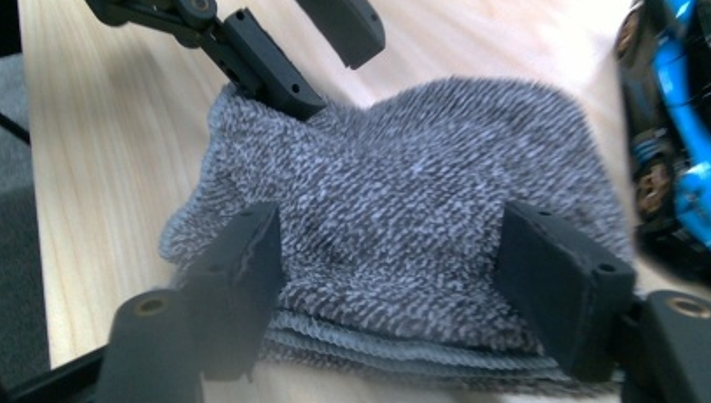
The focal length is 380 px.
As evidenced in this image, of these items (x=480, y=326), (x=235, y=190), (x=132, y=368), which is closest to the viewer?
(x=132, y=368)

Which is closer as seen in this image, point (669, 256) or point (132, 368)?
point (132, 368)

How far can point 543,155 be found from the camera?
10.7 cm

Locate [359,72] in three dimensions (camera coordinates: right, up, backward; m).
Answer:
(0.002, 0.064, -0.191)

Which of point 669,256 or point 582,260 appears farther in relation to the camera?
point 669,256

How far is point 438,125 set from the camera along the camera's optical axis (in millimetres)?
118

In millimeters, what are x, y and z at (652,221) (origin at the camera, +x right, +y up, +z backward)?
(97, -7, -123)

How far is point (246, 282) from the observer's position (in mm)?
71

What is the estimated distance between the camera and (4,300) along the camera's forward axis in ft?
2.69

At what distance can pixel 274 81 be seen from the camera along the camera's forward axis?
126mm

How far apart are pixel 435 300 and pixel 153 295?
0.197 ft

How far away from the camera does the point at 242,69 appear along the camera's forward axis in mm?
129

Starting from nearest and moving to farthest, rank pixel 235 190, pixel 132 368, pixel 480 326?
1. pixel 132 368
2. pixel 480 326
3. pixel 235 190

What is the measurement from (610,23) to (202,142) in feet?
0.70

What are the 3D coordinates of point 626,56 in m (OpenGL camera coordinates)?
(0.121, 0.065, -0.169)

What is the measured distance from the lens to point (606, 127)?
15.9cm

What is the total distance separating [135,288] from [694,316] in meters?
0.15

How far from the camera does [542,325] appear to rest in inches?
3.06

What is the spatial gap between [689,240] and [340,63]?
0.523ft

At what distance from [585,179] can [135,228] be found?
0.16 m

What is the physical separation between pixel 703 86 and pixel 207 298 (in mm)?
170

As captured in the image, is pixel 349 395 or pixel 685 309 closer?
pixel 685 309

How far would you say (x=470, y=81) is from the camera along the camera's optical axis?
0.12m
